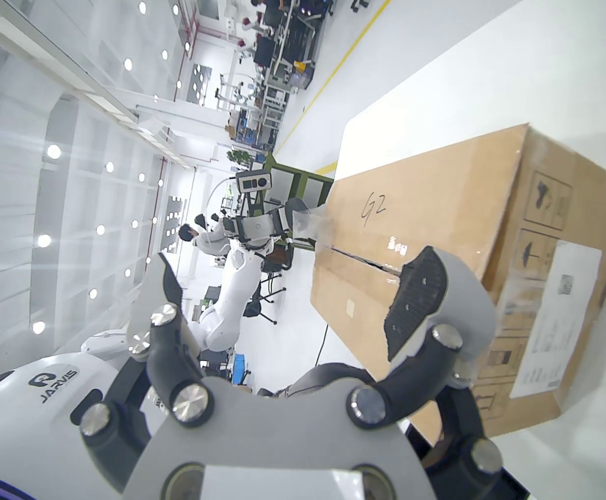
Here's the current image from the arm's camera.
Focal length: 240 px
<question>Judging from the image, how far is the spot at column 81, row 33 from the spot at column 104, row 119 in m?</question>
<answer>The segment joining the spot at column 81, row 33 and the spot at column 104, row 119 has a length of 1.56 m.</answer>
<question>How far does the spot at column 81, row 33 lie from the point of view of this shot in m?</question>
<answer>The estimated depth of the spot at column 81, row 33 from the camera is 3.02 m.</answer>
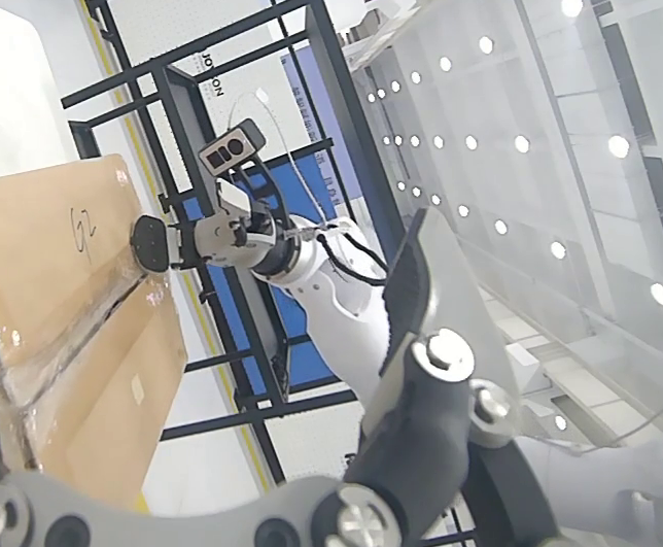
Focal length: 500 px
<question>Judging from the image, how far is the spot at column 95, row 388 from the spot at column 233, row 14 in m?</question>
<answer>The segment joining the spot at column 95, row 388 and the spot at column 233, row 14 has a length of 2.99 m.</answer>
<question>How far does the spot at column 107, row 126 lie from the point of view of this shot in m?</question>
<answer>The estimated depth of the spot at column 107, row 126 from the camera is 2.47 m.</answer>
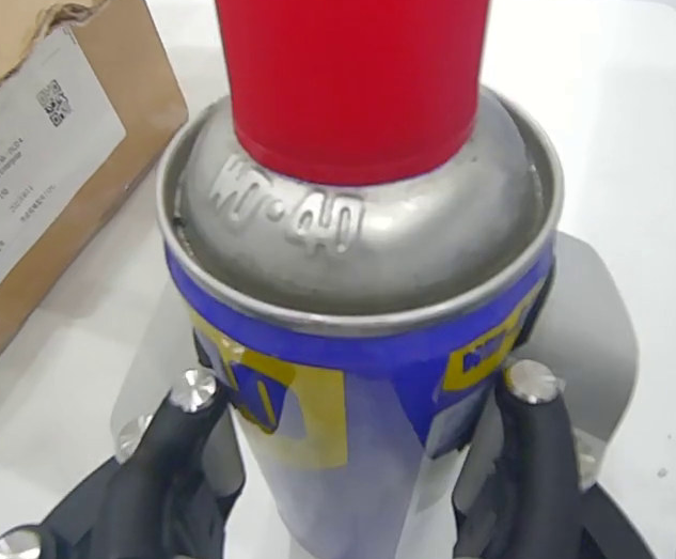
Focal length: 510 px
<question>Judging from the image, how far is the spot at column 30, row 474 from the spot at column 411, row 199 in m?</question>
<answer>The segment joining the spot at column 30, row 474 and the spot at column 411, row 199 has a length of 0.24 m.</answer>
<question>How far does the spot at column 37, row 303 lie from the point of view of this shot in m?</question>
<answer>The estimated depth of the spot at column 37, row 303 from the camera is 0.28 m.</answer>
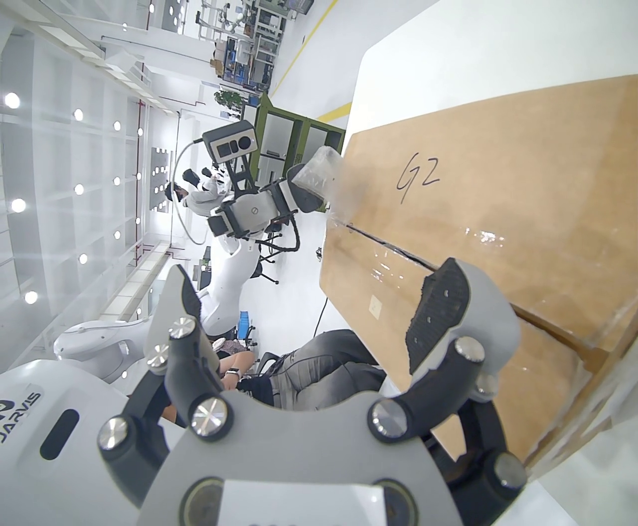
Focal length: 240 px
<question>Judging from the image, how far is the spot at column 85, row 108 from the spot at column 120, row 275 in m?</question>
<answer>The segment joining the spot at column 85, row 108 and the spot at column 120, row 275 has a length of 3.50 m.</answer>
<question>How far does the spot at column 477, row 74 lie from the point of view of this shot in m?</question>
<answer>The estimated depth of the spot at column 477, row 74 from the camera is 0.32 m.</answer>
